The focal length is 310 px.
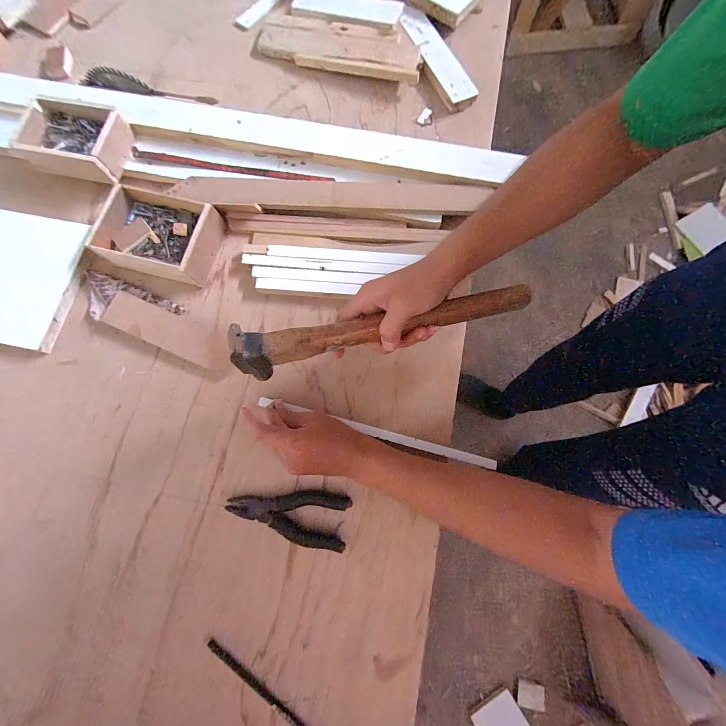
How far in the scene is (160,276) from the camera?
447mm

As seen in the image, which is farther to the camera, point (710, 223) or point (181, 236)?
point (710, 223)

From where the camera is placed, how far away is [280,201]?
448mm

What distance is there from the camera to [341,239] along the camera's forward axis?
1.477 feet

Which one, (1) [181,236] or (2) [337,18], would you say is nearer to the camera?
(1) [181,236]

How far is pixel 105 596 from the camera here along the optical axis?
345 mm

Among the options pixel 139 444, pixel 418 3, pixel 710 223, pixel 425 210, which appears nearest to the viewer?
pixel 139 444

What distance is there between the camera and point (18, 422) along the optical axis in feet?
1.306

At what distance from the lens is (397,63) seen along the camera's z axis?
49.7 centimetres

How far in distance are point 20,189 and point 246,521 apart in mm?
592

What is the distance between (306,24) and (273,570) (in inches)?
32.66

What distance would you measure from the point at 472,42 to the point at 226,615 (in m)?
0.922

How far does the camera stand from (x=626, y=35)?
1.430 m

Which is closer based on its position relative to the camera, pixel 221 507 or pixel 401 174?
pixel 221 507

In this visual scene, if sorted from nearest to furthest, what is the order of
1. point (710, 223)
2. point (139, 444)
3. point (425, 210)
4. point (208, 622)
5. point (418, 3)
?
point (208, 622), point (139, 444), point (425, 210), point (418, 3), point (710, 223)

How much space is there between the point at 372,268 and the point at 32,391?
481mm

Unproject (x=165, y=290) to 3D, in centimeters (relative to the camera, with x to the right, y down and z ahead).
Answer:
(-28.1, -10.3, 43.8)

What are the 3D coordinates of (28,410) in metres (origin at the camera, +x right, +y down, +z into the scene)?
(-0.435, 0.061, 0.401)

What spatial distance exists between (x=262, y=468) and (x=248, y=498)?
0.122ft

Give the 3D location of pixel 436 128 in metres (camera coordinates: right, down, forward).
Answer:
(0.121, -0.384, 0.506)

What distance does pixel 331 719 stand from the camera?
0.331 m

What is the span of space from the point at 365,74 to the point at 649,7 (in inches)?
75.72

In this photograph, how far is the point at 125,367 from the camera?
1.361ft
